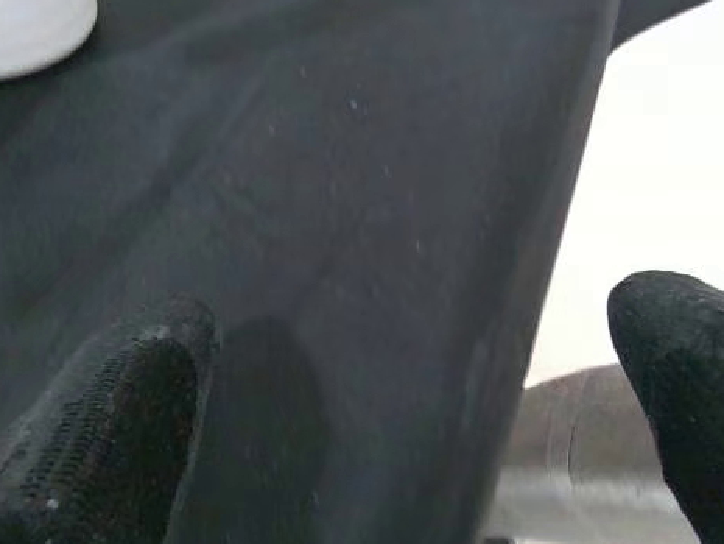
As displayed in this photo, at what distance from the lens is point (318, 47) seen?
0.185m

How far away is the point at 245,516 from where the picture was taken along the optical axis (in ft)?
0.372

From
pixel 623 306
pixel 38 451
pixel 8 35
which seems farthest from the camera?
pixel 8 35

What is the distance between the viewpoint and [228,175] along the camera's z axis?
157 mm

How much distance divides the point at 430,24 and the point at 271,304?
110 mm

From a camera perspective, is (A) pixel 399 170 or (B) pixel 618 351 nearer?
(B) pixel 618 351

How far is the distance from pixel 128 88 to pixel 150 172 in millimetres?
30

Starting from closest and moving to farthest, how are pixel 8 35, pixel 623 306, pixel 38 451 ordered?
pixel 38 451 < pixel 623 306 < pixel 8 35

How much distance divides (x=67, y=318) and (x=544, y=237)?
0.367 ft

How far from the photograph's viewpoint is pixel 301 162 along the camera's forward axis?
163 mm

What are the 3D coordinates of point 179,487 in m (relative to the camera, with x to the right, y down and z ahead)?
(-0.024, 0.029, 0.086)

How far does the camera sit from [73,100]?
16.3 centimetres

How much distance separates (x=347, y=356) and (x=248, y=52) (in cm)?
9.9

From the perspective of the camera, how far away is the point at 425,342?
140mm

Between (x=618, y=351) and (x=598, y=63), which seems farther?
(x=598, y=63)

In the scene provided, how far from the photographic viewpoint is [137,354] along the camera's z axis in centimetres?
8.0

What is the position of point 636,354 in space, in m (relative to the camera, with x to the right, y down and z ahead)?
(0.041, 0.012, 0.093)

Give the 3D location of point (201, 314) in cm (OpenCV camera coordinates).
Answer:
(-2.5, 0.7, 10.0)

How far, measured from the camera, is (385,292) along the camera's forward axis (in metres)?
0.146

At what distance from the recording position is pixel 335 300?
0.470 ft

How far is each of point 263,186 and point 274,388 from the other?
0.176 feet

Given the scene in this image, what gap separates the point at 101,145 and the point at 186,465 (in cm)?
10.0

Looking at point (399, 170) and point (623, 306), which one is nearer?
point (623, 306)
